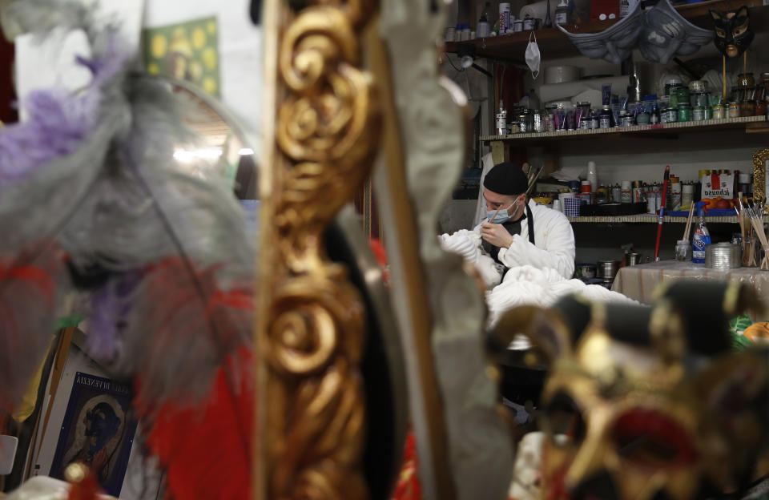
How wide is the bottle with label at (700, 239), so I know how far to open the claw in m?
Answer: 0.07 metres
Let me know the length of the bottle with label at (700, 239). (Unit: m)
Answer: 0.23 metres
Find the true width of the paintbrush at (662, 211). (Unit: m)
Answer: 0.02 metres
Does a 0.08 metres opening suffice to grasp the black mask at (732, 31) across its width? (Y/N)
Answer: N
